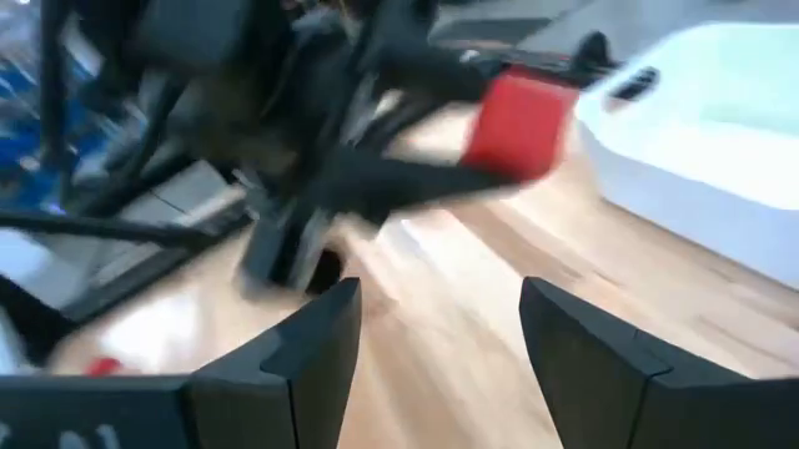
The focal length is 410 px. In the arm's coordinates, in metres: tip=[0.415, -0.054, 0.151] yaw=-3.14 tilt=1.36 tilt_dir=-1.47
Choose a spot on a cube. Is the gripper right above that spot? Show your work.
Cube: pixel (519, 119)
Where the gripper would land: below the image
Gap right in the image: about 0.040 m
Gap up in the image: about 0.072 m
Image right, in the arm's axes = (cos(yaw), sin(yaw)) = (cos(-3.14), sin(-3.14)) = (-1.000, -0.002)
Image up, in the arm's axes = (-sin(yaw), cos(yaw)) = (0.002, -1.000)
Move = gap right * image right + gap up * image up = 0.040 * (-1.000, -0.002) + 0.072 * (0.002, -1.000) = (-0.040, -0.072) m
New position = tip + move = (0.415, -0.054) + (-0.040, -0.072) = (0.375, -0.126) m
Distance to move = sqrt((-0.040)^2 + (-0.072)^2) = 0.082 m
Lined up (within 0.02 m)? 0.082 >= 0.02, so no
